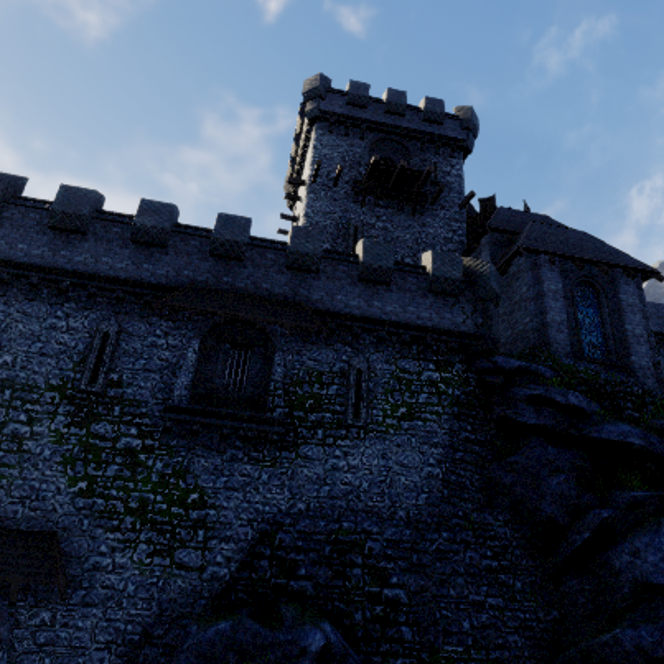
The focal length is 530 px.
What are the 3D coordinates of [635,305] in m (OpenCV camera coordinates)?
(13.78, -1.30, 23.86)

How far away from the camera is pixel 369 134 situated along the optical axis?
32241 millimetres

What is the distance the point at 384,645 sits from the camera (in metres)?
16.7

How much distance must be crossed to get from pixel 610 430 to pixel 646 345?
20.2ft

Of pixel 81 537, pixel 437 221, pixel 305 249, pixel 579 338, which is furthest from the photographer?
pixel 437 221

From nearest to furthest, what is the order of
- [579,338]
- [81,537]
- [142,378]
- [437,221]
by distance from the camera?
[81,537], [142,378], [579,338], [437,221]

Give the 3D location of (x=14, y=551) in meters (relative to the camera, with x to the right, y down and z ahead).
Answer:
(-9.22, 6.25, 16.07)

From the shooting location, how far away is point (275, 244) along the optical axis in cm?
2136

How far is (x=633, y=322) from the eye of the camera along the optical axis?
2350cm

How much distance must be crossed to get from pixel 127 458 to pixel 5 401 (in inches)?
175

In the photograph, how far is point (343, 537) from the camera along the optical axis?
58.9 feet

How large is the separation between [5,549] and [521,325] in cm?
2051

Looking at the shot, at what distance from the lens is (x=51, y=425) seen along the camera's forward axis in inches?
699

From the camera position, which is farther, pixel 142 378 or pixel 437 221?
pixel 437 221

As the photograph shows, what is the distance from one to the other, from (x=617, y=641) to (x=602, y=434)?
21.0 feet

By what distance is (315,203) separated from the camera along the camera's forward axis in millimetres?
29569

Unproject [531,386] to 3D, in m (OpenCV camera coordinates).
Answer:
(7.44, 1.93, 19.92)

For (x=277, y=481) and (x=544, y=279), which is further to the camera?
(x=544, y=279)

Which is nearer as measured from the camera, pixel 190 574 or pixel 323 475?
pixel 190 574

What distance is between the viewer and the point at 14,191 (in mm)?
19952

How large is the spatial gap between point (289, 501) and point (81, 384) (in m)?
8.07

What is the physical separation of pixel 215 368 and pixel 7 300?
25.3 feet

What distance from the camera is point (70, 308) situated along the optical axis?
62.9ft
